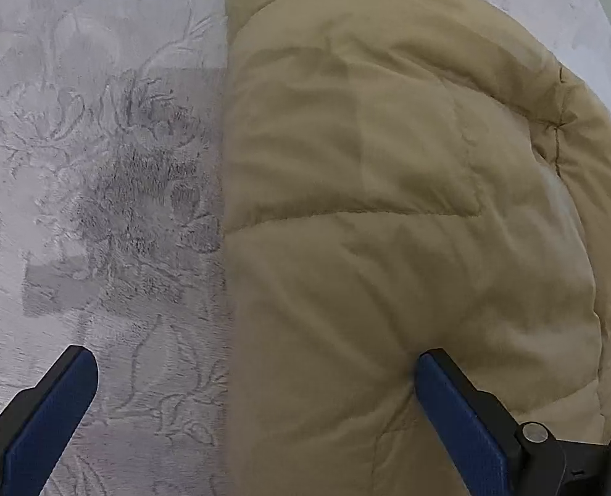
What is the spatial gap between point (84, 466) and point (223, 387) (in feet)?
0.26

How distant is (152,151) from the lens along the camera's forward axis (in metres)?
0.17

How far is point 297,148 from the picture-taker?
0.399ft

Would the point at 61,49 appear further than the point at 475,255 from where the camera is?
Yes

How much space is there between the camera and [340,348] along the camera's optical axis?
0.11m

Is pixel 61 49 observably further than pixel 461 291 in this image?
Yes

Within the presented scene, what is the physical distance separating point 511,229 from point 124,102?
17.7 cm

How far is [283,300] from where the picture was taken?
0.12 meters

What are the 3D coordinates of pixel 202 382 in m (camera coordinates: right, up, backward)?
(-0.045, -0.061, -0.161)

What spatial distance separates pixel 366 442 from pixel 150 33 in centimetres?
21.1

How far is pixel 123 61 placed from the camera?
0.16m

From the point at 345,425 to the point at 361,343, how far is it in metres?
0.03

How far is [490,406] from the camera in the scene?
84mm

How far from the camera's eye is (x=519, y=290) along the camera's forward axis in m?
0.12

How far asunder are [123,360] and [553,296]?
18.1 centimetres

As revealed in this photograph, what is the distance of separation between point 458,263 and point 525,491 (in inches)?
2.94

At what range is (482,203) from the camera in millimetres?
119

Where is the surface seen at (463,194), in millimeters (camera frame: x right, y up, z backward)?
(53, 17, -118)

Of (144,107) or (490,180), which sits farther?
(144,107)

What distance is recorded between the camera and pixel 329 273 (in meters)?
0.11

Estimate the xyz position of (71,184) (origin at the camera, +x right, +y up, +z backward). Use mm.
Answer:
(-104, 29, -146)
